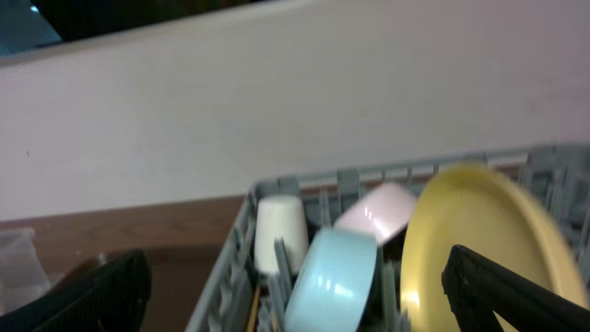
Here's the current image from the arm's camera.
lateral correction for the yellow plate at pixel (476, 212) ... right
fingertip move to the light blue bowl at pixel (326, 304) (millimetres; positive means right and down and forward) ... (26, 118, 89)
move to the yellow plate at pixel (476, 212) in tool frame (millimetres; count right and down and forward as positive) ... (137, 54, 117)
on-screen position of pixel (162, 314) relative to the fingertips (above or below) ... below
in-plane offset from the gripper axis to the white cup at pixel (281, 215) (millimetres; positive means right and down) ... (-14, 133)
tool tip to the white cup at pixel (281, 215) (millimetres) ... 265
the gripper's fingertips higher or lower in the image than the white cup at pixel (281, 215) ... lower
